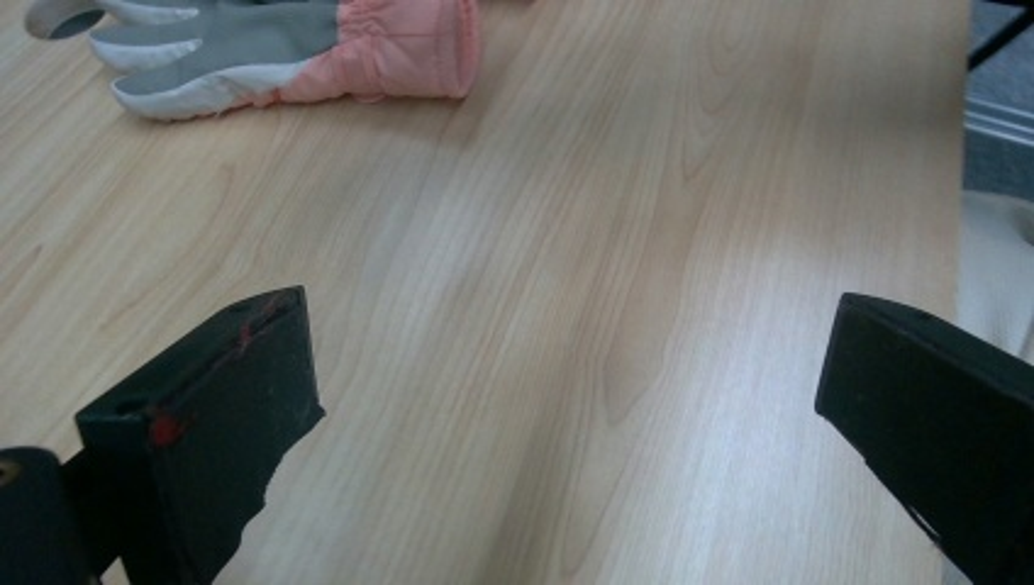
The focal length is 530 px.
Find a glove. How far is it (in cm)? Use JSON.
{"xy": [235, 54], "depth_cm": 26.5}
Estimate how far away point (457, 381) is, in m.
0.222
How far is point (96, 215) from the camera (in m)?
0.263
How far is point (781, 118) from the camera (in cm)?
27.7
